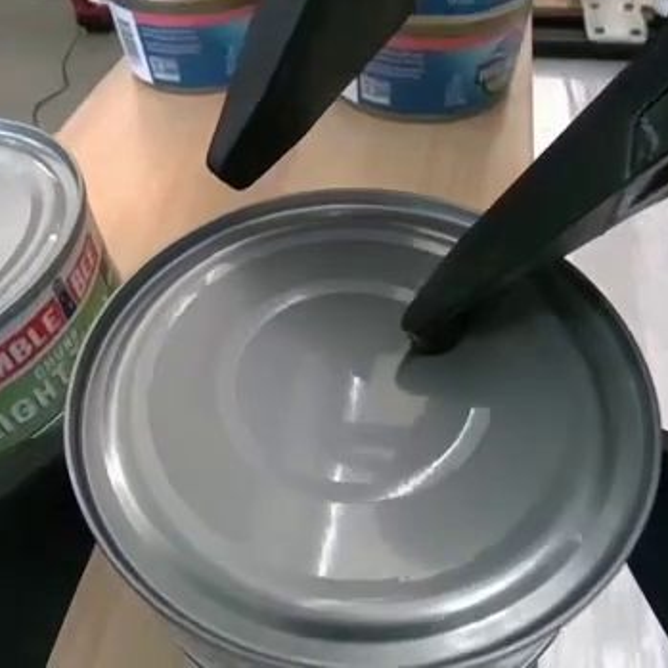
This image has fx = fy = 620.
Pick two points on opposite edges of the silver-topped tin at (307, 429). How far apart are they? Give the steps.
Real size ≈ 8.4 cm
Edge pixels: (66, 429), (659, 429)
Size in pixels = 659 - 66 = 593 px
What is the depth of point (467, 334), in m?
0.105
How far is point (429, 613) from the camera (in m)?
0.075
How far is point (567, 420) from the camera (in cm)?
9.2
